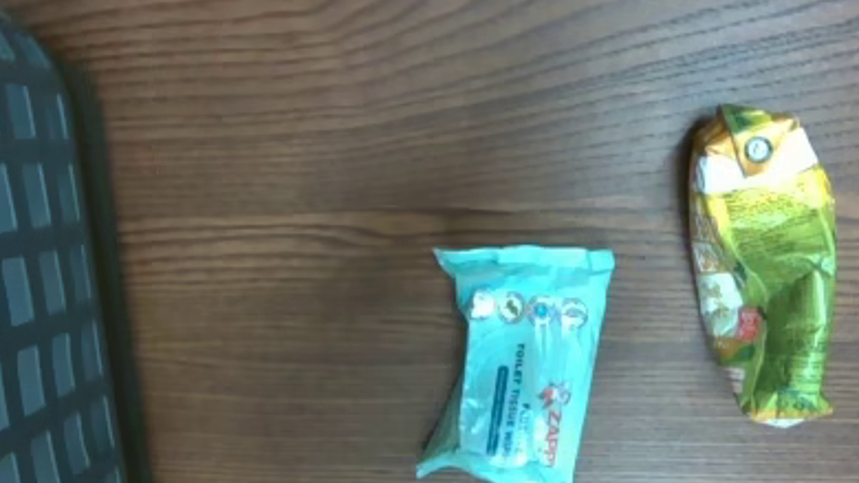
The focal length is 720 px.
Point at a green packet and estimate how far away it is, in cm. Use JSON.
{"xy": [760, 190], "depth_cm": 29.2}
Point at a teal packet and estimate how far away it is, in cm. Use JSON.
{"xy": [531, 290], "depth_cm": 34.0}
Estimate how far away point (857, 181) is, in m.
0.338
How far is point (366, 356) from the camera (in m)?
0.376
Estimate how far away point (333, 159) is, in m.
0.359
